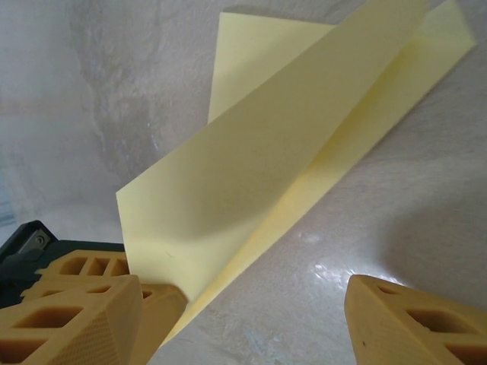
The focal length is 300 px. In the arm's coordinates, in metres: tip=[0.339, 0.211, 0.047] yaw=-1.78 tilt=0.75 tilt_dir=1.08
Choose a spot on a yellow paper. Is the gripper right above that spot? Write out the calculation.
Yellow paper: pixel (444, 39)
Where the gripper would land: (303, 247)
Offset right in the image ≈ 0.037 m
Offset up in the image ≈ 0.071 m
Image right, in the arm's axes = (cos(yaw), sin(yaw)) = (cos(-1.78), sin(-1.78)) = (-0.208, -0.978)
Image up, in the arm's axes = (-sin(yaw), cos(yaw)) = (0.978, -0.208)
Move = offset right × image right + offset up × image up = 0.037 × (-0.208, -0.978) + 0.071 × (0.978, -0.208) = (0.062, -0.051) m
Goal = tip + move = (0.339, 0.211) + (0.062, -0.051) = (0.401, 0.160) m
Length of the move = √(0.062² + (-0.051)²) = 0.080 m
Lined up (within 0.02 m)? 0.080 ≥ 0.02, so no
